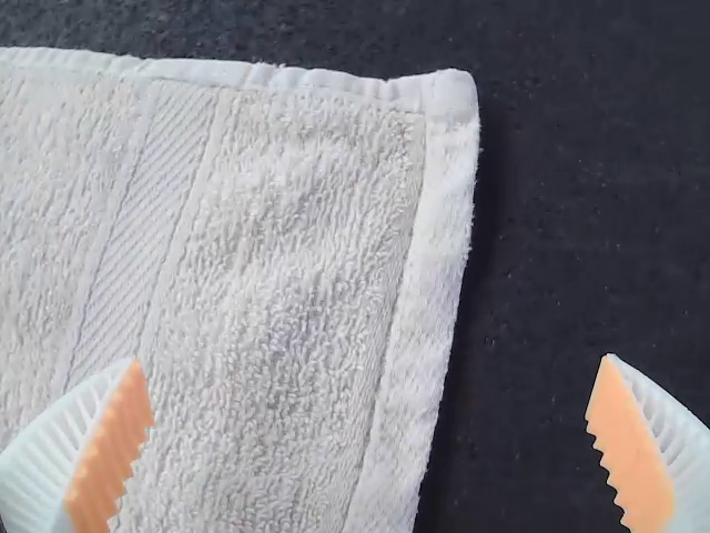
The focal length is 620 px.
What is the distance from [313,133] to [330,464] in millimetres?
81

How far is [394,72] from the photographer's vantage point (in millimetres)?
162

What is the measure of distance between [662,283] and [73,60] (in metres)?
0.193

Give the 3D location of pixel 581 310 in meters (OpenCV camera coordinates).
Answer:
(0.053, 0.007, 0.140)

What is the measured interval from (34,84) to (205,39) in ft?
0.209

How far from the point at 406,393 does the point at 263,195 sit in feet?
0.190

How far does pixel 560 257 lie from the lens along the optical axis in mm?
144

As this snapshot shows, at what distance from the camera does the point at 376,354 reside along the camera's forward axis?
0.444ft

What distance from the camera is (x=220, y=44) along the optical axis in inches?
6.66

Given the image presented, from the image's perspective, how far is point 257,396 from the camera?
5.19 inches

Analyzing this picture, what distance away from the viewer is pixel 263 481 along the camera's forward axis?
0.127 metres

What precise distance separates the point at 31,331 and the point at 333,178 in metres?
0.091

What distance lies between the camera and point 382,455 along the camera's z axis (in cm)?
12.9

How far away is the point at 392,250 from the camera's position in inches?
5.58

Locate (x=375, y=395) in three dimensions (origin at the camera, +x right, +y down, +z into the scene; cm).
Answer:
(0.3, 2.5, 13.3)

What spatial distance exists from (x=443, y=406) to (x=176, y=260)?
0.072 metres

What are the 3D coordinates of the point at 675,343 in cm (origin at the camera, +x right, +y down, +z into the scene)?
(7.9, 1.6, 13.6)

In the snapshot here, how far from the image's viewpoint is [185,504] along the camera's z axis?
4.91 inches
